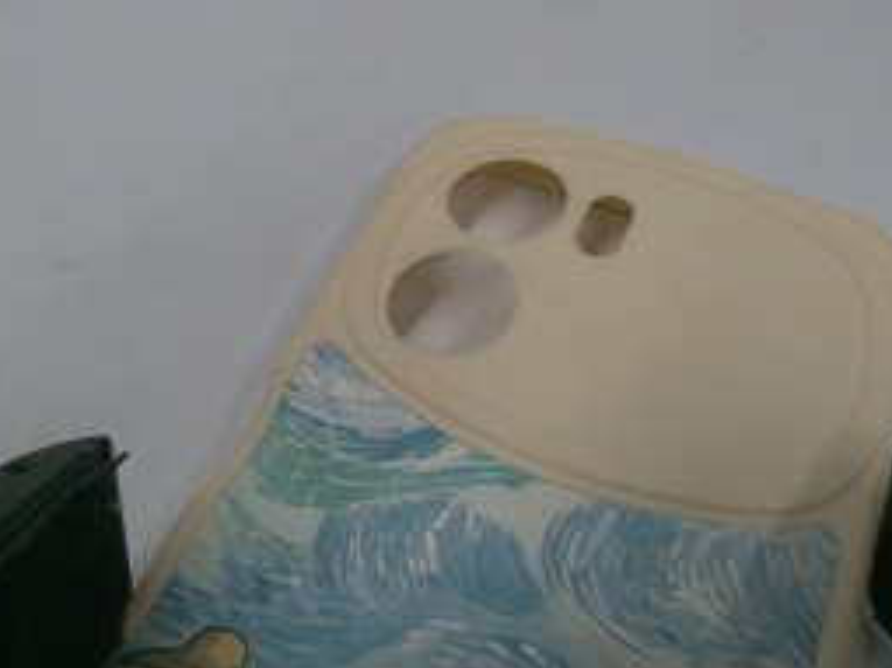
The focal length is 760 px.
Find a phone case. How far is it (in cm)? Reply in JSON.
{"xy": [494, 617], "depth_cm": 8.8}
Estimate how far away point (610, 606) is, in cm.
8.8
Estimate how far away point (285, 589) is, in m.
0.09
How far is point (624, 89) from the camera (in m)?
0.14
